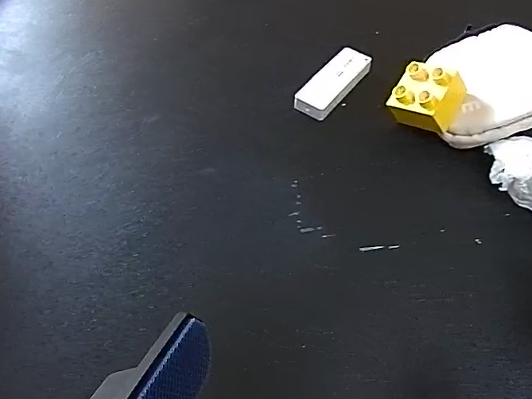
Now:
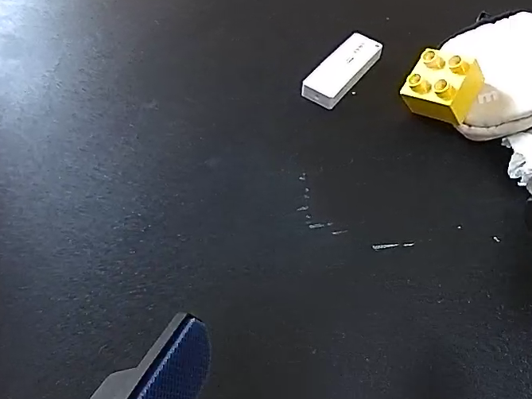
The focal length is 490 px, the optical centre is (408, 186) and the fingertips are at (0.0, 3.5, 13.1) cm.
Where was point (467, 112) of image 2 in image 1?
[451, 121]
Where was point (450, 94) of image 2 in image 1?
[433, 104]
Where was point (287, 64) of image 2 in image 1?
[283, 74]
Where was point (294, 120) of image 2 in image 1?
[288, 130]
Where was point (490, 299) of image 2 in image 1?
[472, 298]
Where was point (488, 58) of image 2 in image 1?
[470, 70]
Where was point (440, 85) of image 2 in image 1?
[423, 96]
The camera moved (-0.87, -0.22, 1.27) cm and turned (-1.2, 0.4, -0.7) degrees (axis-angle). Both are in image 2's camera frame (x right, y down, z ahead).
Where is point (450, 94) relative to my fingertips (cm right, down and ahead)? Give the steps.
Same point in image 1: (433, 104)
Lens distortion: small
Corrected for the turn = (433, 104) rotated by (1.2, -0.4, 0.7) degrees = (431, 94)
Disparity in x = 431 − 450 = -19 px
Pixels from centre = 431 − 408 = 23 px
Depth = (focal length × move right − pixels from centre × move ahead) ÷ disparity = (490 × (-0.87) − 23 × 1.27) ÷ (-19) = (-426.3 − 29.21) ÷ (-19) = -455.51 ÷ (-19) = 24.0 cm
Right of the camera = (x − centre x) × depth ÷ focal length = (450 − 408) × 24.0 ÷ 490 = 2.1 cm
Down from the camera = (y − centre y) × depth ÷ focal length = (94 − 186) × 24.0 ÷ 490 = -4.5 cm
Offset = (right, down, depth) − fingertips = (2.1, -4.5, 24.0) − (0.0, 3.5, 13.1) = (2.1, -8.0, 10.9) cm
Between the fingers? no
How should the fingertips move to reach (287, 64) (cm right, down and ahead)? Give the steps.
Same point in image 1: (283, 74)
Lens distortion: small
Corrected for the turn = (283, 74) rotated by (1.2, -0.4, 0.7) degrees = (280, 61)
Disparity in x = 280 − 287 = -7 px, too small to triangulate
Depth ≈ 26.8 cm
Right of the camera ≈ -6.9 cm
Down from the camera ≈ -7.0 cm
Offset = (right, down, depth) − fingertips = (-6.9, -7.0, 26.8) − (0.0, 3.5, 13.1) = (-6.9, -10.5, 13.7) cm
Between the fingers? no
